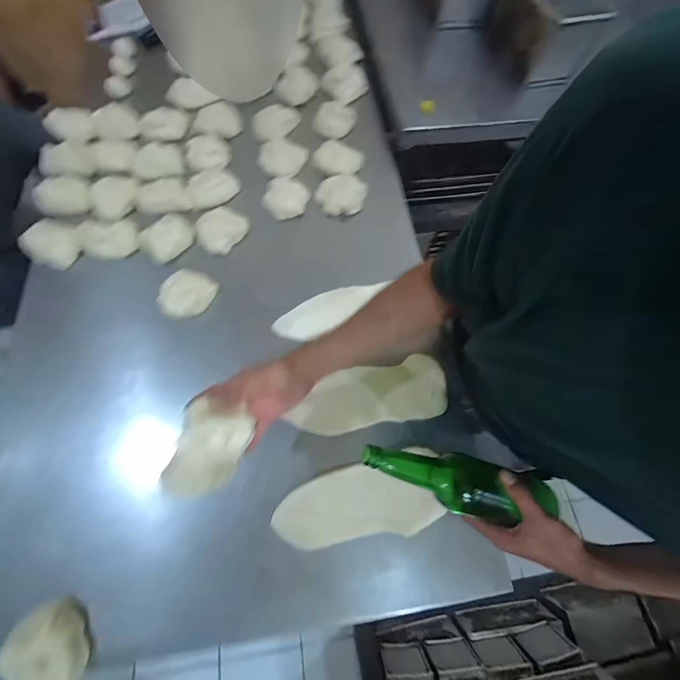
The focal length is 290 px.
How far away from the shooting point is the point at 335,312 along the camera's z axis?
64.6 centimetres

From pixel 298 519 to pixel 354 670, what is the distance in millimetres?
1226

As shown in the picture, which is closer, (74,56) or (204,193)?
(204,193)

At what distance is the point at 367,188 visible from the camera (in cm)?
73.7

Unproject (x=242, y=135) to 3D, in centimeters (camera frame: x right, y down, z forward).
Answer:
(-25.7, -54.0, 77.7)

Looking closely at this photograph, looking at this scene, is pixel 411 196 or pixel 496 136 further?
pixel 411 196

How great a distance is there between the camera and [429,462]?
38.2cm

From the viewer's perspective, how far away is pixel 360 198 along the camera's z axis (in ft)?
2.37

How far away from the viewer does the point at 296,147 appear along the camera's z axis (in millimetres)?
756

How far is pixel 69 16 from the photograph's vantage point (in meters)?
1.05

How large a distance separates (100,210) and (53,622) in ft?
2.48

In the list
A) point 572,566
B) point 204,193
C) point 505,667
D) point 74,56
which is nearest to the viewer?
point 572,566

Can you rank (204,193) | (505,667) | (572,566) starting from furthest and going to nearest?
1. (505,667)
2. (204,193)
3. (572,566)

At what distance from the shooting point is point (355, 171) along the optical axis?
758 mm

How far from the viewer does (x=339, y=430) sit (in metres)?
0.56

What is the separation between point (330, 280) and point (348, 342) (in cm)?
39.6

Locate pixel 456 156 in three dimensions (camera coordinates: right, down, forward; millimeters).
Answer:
(344, -541, 868)

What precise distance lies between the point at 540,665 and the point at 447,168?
56.48 inches

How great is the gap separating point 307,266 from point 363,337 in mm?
401

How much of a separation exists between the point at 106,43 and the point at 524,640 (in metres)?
2.12

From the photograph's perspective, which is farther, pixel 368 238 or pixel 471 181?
pixel 471 181

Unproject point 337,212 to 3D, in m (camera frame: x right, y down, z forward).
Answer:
(-0.005, -0.309, 0.715)

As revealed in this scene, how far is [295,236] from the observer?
2.352ft
